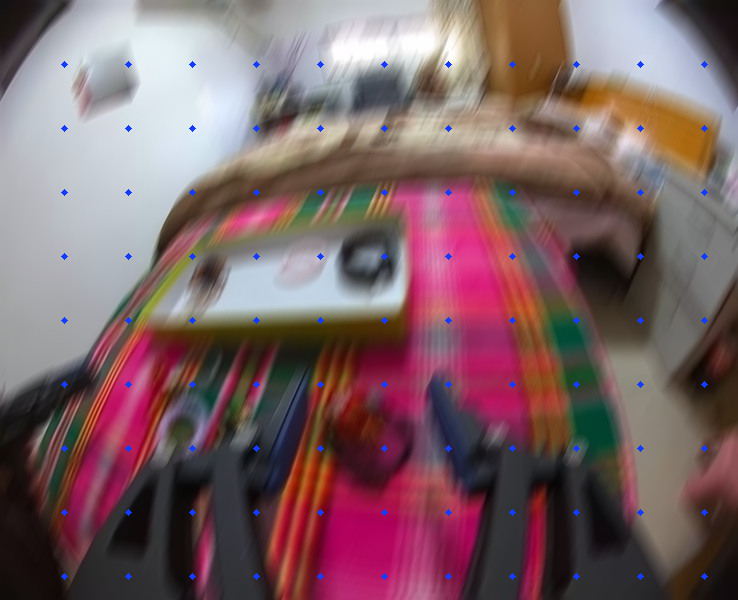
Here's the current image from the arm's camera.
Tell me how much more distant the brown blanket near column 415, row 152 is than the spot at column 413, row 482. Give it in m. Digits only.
0.608

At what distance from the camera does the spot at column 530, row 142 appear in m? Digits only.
0.808

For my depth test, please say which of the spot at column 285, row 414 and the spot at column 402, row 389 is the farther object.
spot at column 402, row 389

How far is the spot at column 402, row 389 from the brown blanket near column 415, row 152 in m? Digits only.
0.775

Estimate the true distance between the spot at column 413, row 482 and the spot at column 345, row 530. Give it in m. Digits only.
0.046

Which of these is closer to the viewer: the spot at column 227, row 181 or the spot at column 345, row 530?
spot at column 345, row 530

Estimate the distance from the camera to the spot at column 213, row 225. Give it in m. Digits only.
0.452

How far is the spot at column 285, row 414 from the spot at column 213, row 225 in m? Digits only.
0.484

